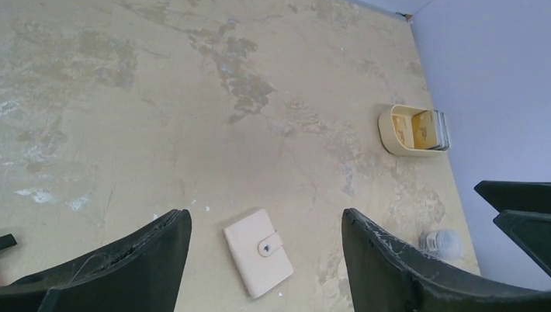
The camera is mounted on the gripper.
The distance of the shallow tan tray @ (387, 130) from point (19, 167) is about 61 centimetres.
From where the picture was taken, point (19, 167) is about 37 centimetres away.
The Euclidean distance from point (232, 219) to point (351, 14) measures 57 centimetres.
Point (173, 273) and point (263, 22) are 59 centimetres apart.
